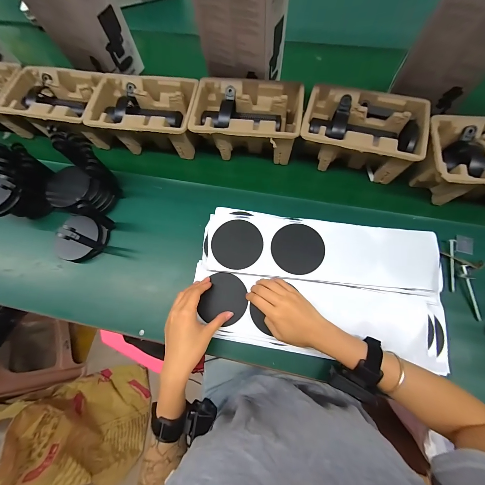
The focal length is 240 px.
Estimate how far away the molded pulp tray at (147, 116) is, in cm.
54.9
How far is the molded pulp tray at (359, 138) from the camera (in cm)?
49.9
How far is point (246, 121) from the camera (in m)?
0.483
